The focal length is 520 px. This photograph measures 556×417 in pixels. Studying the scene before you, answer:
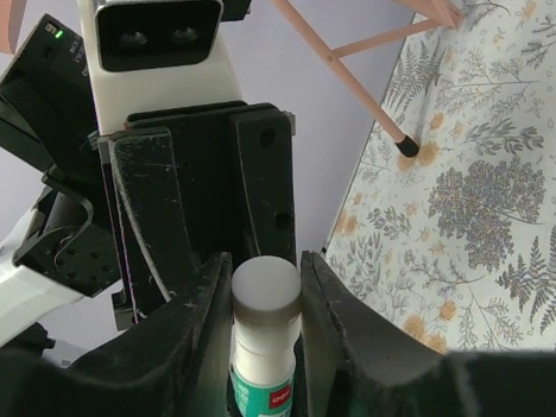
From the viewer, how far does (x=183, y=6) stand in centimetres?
16.5

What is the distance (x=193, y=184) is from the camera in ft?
0.658

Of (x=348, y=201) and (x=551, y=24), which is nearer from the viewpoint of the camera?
(x=551, y=24)

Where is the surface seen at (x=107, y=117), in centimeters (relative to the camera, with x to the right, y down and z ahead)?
(-6.6, -3.5, 19.6)

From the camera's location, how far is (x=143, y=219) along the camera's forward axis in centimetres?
18.0

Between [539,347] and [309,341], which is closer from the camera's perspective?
[309,341]

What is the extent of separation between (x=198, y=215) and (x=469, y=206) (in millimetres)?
366

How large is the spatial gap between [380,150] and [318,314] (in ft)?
2.024

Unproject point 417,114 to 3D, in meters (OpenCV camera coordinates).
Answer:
(0.172, -0.116, 0.634)

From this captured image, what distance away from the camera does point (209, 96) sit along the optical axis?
20.8cm

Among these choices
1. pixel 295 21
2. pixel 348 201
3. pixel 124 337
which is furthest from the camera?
pixel 348 201

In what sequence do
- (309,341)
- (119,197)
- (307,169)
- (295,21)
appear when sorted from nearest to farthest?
(309,341), (119,197), (295,21), (307,169)

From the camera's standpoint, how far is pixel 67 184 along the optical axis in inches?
11.01

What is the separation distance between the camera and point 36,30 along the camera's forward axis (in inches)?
9.27

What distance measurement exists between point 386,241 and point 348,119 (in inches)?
9.98

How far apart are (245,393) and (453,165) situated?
1.436ft

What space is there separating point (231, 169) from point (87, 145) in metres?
0.106

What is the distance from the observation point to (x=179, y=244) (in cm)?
18.3

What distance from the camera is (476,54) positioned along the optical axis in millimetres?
551

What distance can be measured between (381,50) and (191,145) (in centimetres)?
62.6

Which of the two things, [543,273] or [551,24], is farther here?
[551,24]

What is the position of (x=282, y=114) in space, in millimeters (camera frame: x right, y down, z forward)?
(1, -36, 196)

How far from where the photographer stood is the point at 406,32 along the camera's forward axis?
0.567 meters
